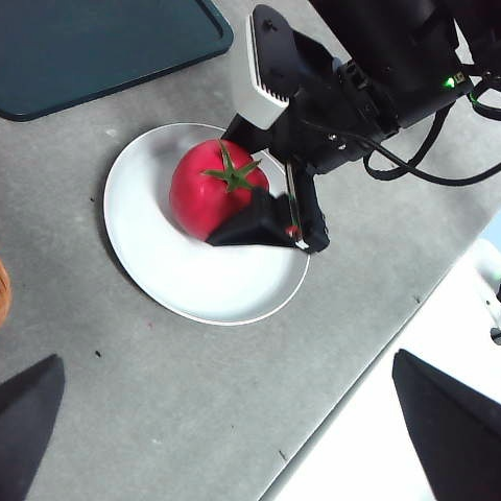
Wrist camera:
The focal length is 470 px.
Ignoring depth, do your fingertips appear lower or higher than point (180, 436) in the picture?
higher
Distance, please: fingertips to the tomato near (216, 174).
23.3 centimetres
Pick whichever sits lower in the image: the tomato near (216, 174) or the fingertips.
the fingertips
